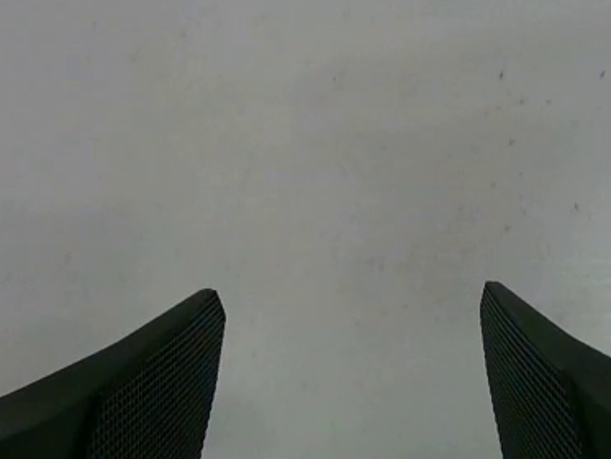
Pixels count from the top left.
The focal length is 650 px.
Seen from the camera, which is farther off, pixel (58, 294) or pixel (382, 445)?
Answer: Pixel (58, 294).
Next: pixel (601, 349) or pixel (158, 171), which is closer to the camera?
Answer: Pixel (601, 349).
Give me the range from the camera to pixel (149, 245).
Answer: Approximately 425 mm.
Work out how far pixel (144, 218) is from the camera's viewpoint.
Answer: Approximately 434 mm.
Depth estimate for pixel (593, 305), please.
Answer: Approximately 290 mm.
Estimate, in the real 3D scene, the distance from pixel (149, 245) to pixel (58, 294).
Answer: Approximately 79 mm.
